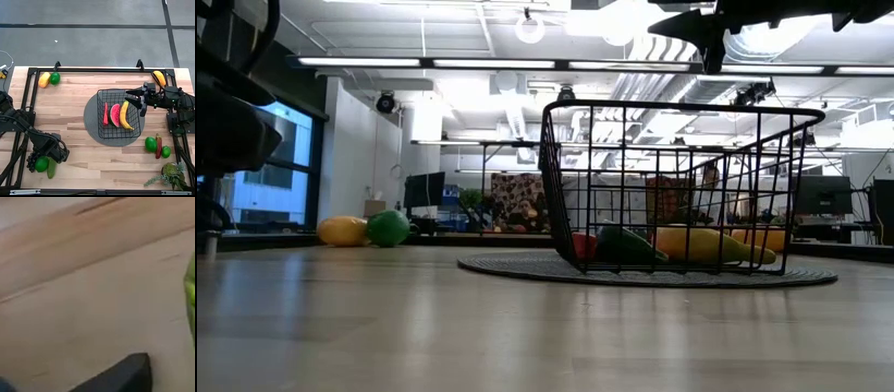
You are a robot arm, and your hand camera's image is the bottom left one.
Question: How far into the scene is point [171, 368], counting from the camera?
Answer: 109mm.

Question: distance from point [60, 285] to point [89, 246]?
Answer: 13mm.

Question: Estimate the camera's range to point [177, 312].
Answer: 101mm.

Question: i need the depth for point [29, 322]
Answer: 112mm.

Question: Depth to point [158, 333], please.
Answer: 105mm.

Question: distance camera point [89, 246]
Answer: 99mm.

